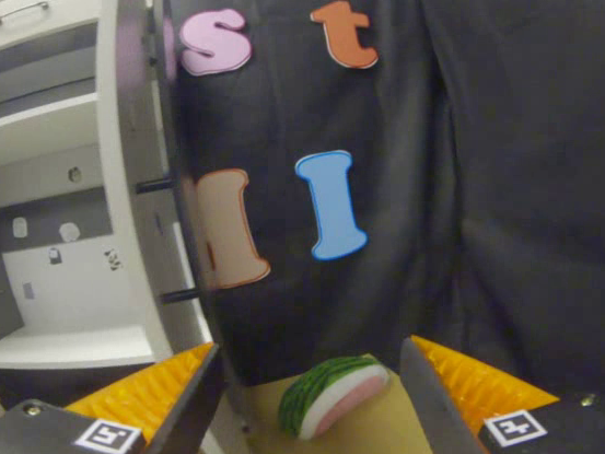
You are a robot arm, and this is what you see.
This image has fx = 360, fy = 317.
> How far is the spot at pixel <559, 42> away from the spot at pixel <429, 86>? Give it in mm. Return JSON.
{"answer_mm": 468}
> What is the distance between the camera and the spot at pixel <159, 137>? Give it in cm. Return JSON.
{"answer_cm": 46.3}
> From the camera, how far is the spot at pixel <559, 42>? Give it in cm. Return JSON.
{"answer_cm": 57.0}
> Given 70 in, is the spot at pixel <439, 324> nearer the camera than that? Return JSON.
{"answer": true}
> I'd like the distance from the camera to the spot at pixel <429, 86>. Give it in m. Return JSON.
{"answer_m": 0.976}
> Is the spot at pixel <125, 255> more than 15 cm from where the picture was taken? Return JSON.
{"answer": true}
